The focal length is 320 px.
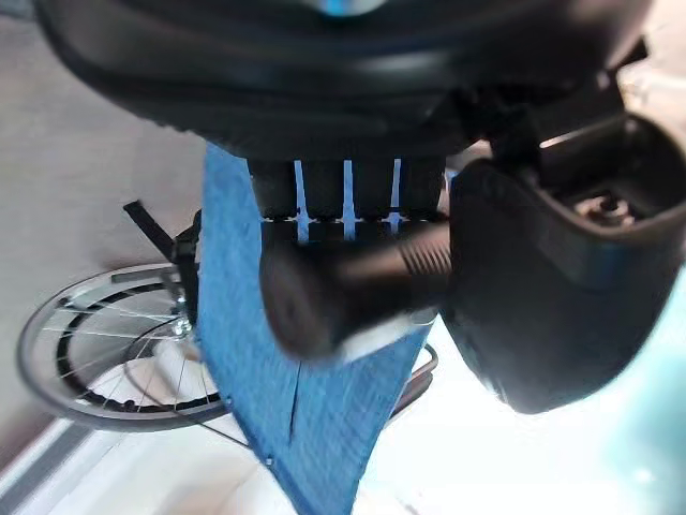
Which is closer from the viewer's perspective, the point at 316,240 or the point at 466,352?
the point at 466,352

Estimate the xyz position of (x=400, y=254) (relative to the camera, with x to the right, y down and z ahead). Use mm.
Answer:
(16, -6, 128)

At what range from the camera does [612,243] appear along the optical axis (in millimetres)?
56

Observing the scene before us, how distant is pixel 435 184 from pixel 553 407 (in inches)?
3.26

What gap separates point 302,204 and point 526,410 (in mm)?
120

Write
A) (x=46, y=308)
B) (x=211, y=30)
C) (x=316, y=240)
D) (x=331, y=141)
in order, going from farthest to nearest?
(x=46, y=308) > (x=316, y=240) > (x=331, y=141) > (x=211, y=30)

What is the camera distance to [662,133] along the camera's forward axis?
0.194 ft

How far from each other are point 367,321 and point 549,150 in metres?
0.079

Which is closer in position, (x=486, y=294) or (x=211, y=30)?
(x=211, y=30)

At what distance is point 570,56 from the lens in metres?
0.069

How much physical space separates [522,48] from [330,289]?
88 mm

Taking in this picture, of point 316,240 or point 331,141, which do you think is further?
point 316,240

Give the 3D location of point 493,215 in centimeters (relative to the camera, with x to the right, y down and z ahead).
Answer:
(2.9, -1.2, 7.1)

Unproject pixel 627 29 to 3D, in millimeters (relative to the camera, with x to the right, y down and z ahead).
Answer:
(57, -51, 67)

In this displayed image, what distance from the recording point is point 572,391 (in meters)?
0.072

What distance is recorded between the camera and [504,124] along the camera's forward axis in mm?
63

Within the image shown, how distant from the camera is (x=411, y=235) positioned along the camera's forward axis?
0.132m

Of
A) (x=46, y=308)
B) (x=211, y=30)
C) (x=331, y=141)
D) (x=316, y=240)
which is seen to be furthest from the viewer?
(x=46, y=308)

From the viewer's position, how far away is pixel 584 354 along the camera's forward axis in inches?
2.66

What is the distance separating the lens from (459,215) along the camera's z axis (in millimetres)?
82

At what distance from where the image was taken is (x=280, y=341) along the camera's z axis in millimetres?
143

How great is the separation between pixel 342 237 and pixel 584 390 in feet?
0.311
